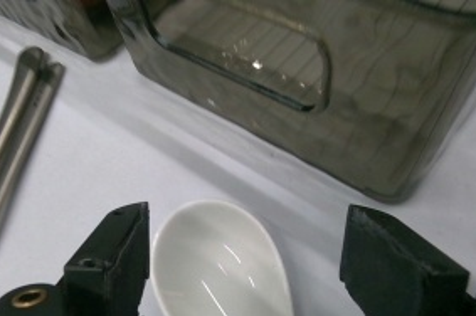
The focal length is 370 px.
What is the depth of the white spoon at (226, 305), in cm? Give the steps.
True span: about 3.9 cm
Opposite edges: (167, 315), (289, 295)
Span in the image = sqrt((289 - 167)^2 + (315 - 295)^2) = 124 px
Depth = focal length * true span / span in the image = 370 * 3.9 / 124 = 11.6 cm
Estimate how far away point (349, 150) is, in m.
0.125
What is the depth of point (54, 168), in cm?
17.8
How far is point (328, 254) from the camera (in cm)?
13.1
